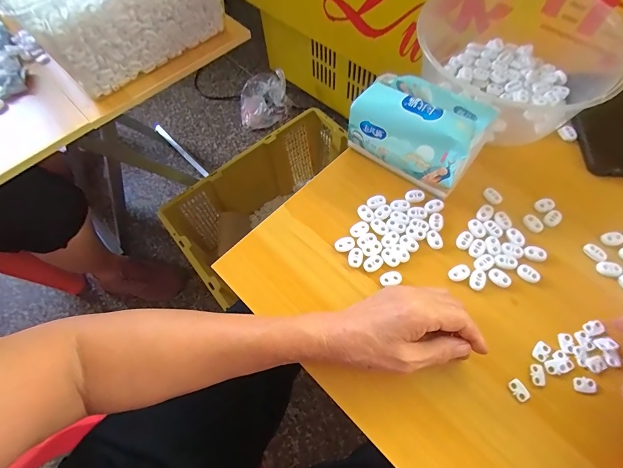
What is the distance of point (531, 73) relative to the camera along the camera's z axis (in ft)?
1.514

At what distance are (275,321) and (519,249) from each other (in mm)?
273

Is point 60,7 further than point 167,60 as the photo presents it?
No

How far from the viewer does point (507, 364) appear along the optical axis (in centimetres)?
32.0

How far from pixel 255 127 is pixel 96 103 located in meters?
0.652

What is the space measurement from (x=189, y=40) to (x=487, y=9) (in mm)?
484

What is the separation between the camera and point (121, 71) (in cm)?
49.5

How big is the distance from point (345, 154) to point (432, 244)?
0.163m

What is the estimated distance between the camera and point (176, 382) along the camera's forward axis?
0.957ft

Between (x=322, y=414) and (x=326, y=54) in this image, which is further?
(x=326, y=54)

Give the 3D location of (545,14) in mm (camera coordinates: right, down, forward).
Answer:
(343, -322, 491)

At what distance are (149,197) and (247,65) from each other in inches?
24.09

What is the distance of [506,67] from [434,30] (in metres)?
0.200

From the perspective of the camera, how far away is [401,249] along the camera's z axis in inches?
14.59

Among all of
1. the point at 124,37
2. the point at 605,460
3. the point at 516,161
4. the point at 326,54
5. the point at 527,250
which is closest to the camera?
the point at 605,460

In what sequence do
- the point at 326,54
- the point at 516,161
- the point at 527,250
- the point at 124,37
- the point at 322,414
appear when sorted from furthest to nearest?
the point at 326,54
the point at 322,414
the point at 124,37
the point at 516,161
the point at 527,250

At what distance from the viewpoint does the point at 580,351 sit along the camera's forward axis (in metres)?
0.320

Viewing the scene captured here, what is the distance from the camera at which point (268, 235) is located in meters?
0.391

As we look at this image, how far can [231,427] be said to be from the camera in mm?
442

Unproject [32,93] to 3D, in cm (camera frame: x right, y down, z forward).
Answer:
(-42.5, -21.3, 50.9)

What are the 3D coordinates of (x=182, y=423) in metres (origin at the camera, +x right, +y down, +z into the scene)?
(-0.167, 0.245, 0.432)

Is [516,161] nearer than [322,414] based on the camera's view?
Yes

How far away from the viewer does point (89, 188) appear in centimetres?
108.4
